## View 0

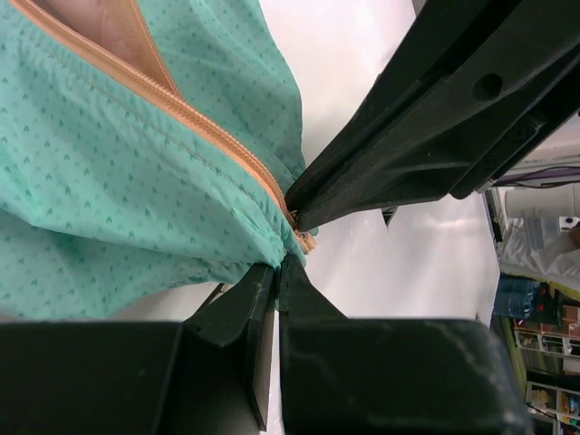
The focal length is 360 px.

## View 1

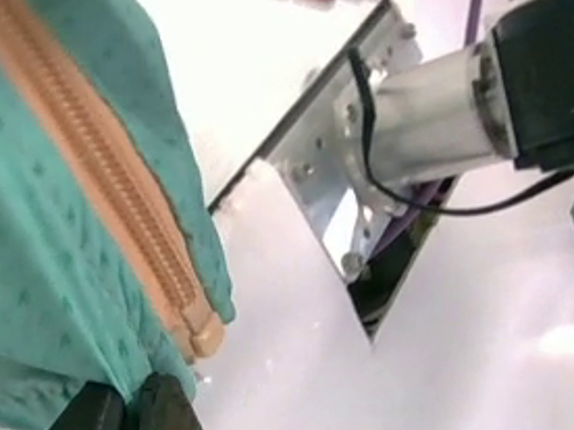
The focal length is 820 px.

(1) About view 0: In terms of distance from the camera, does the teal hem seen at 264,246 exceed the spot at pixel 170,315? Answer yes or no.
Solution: no
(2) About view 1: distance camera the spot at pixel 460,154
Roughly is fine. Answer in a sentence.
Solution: Seen from the camera, the spot at pixel 460,154 lies at a depth of 46 cm.
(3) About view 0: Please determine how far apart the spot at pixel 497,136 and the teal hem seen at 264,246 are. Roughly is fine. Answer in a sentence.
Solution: Measured in 3D, the distance from the spot at pixel 497,136 to the teal hem seen at 264,246 is 11 cm.
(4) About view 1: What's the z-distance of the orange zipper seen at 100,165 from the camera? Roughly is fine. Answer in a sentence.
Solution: In camera coordinates, the orange zipper seen at 100,165 has a depth of 13 cm.
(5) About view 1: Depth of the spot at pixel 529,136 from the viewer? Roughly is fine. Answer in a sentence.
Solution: In camera coordinates, the spot at pixel 529,136 has a depth of 41 cm.
